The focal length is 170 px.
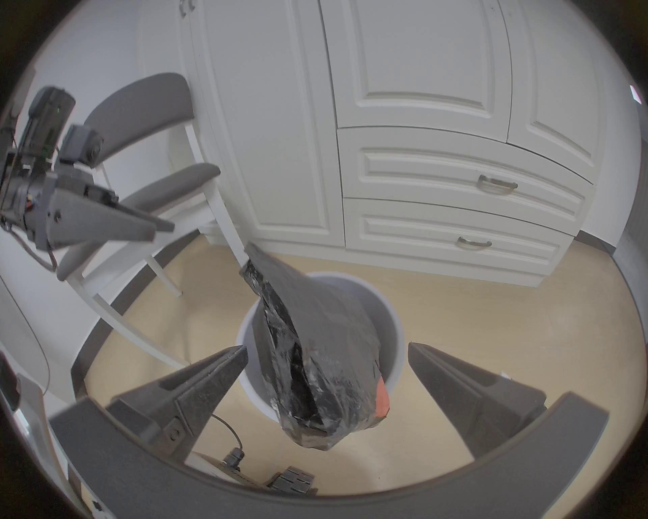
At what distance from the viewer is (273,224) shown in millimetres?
627

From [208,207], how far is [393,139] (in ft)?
1.315

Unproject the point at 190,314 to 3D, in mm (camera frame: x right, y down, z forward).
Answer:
(-515, 209, 553)

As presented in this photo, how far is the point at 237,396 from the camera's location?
1.111ft

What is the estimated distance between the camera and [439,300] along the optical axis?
0.479 meters

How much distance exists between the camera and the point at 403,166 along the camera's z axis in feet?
1.179

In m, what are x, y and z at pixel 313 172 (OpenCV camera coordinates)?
(-0.030, -0.237, 0.444)

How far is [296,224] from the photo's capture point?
23.26 inches

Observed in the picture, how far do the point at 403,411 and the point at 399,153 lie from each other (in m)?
0.576

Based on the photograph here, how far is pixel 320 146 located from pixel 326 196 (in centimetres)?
13.9

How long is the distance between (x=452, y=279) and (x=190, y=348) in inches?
35.85

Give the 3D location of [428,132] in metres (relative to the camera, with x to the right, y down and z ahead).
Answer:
(0.224, -0.271, 0.288)

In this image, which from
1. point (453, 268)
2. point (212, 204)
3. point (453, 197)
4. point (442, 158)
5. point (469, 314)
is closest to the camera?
point (212, 204)

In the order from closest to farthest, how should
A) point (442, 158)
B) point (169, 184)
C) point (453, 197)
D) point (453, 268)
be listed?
point (169, 184)
point (442, 158)
point (453, 197)
point (453, 268)

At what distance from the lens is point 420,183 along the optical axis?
1.228 feet

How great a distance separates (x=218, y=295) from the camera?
2.006 ft

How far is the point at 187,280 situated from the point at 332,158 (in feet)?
2.654

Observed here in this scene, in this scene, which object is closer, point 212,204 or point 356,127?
point 212,204

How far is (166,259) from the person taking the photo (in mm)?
809

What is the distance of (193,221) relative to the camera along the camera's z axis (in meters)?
0.257

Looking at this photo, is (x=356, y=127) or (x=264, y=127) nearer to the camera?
(x=356, y=127)

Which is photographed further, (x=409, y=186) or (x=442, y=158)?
(x=409, y=186)

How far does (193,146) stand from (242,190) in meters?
0.227
